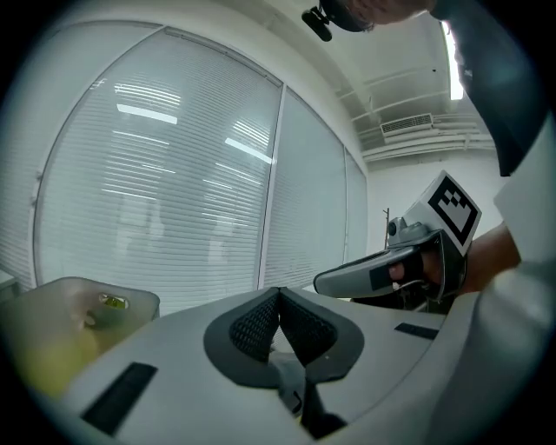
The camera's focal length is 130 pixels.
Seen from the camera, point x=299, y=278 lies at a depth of 85.4 cm.
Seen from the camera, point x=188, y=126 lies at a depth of 43.5 cm.
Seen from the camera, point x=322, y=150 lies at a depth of 106.3 cm.
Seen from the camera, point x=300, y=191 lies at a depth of 85.4 cm.
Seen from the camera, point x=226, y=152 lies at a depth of 55.5 cm.
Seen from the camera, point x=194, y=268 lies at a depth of 47.9 cm.
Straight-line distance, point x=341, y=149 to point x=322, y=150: 49.1 cm.
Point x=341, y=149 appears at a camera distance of 134.0 cm.
